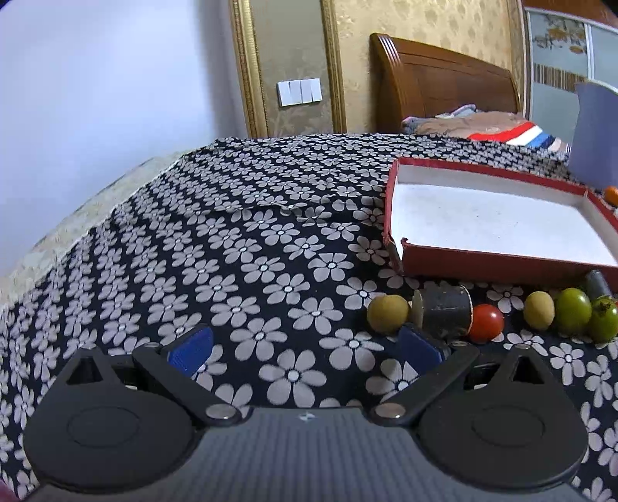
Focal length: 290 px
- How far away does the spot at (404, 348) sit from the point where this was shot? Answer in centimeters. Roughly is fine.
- 12 centimetres
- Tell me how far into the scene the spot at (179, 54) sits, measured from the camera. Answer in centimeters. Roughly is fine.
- 71 centimetres
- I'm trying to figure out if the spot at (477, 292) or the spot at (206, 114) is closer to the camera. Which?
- the spot at (477, 292)
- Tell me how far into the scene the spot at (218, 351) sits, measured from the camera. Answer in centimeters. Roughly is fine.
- 18 centimetres
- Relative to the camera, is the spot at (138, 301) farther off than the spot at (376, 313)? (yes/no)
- yes
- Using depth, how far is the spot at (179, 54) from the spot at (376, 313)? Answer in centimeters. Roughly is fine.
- 99 centimetres
